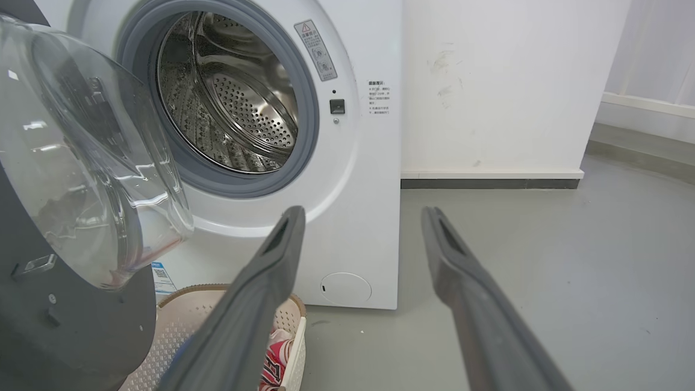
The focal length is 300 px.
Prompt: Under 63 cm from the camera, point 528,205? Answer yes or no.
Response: No

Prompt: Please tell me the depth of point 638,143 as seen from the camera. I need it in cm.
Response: I'd say 126.3 cm.

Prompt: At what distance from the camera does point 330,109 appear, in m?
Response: 0.460 m.

